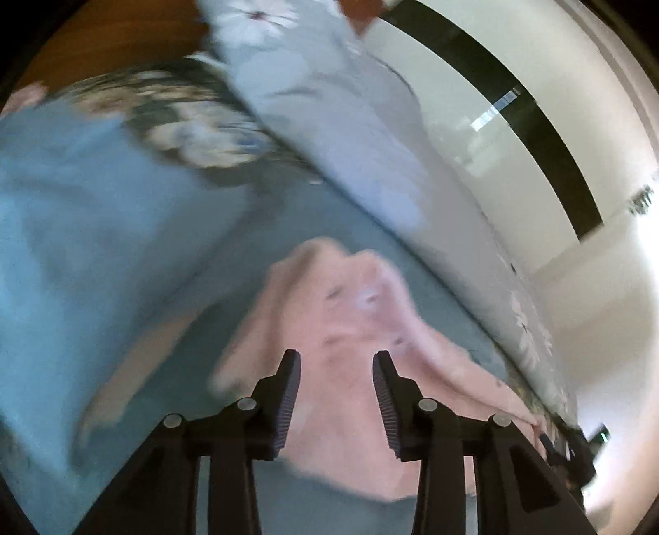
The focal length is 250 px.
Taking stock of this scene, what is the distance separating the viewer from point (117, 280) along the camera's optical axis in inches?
5.51

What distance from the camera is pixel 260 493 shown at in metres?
0.133

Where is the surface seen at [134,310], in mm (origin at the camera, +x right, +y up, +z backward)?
(-146, -16, -144)

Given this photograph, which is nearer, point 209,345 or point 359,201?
point 209,345

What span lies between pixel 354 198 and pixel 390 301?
21.7 centimetres

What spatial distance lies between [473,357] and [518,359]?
23.6 centimetres

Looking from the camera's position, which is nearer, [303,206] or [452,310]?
[303,206]

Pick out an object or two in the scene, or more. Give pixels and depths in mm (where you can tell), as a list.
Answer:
- pink fleece garment [350, 337]
- blue floral bedspread [296, 214]: 312 mm
- pale daisy-print duvet [329, 115]: 394 mm
- blue folded cloth [82, 230]

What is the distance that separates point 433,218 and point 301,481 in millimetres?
469

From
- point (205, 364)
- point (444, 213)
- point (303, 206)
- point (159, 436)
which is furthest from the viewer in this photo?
point (444, 213)

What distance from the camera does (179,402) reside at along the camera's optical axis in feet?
0.449

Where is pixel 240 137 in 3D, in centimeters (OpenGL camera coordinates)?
(-14.5, 23.7, -32.6)

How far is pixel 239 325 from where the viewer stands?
197 mm

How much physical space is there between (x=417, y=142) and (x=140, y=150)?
67.8 centimetres

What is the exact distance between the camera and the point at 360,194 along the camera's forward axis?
39.8 centimetres

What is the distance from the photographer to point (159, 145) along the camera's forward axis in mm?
227

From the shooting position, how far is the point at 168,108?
25.8 centimetres

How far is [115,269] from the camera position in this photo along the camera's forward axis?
141 mm
